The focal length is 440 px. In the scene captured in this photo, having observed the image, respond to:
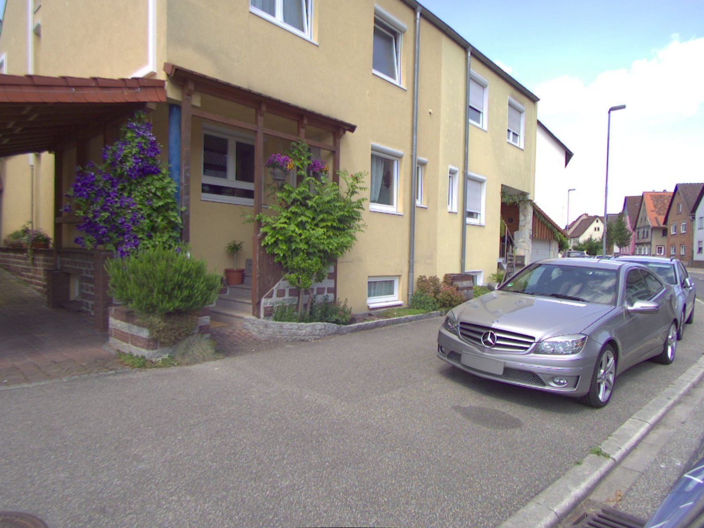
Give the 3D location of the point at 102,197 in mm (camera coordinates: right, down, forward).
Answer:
(-3123, -804, 5435)

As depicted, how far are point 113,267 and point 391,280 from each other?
257 inches

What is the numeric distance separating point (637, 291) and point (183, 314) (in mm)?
5637

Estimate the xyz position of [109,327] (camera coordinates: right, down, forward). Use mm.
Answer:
(-3184, 798, 5711)

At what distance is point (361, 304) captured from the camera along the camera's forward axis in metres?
8.86

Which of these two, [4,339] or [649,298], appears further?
[4,339]

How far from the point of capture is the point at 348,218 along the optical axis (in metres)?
7.52

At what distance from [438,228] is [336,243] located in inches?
188

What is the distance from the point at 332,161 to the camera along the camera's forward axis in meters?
8.10

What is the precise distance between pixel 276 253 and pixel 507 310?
3726 millimetres

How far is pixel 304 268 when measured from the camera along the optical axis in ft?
22.1

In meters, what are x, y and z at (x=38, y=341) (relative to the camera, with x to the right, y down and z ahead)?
(-4.15, 0.99, 5.75)

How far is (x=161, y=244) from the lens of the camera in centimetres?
560

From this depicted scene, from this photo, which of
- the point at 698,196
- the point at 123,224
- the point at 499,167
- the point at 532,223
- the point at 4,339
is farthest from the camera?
the point at 698,196

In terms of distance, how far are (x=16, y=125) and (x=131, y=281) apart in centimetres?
323

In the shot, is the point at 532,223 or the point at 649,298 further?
the point at 532,223

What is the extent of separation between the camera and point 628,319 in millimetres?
4840

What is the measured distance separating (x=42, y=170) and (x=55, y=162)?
188 centimetres

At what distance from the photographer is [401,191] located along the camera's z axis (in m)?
9.90

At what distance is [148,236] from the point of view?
5528 mm

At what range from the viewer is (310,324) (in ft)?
21.7

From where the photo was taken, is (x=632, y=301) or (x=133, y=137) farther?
(x=133, y=137)

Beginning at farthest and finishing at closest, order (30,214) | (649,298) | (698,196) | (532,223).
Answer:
(698,196) > (532,223) > (30,214) > (649,298)
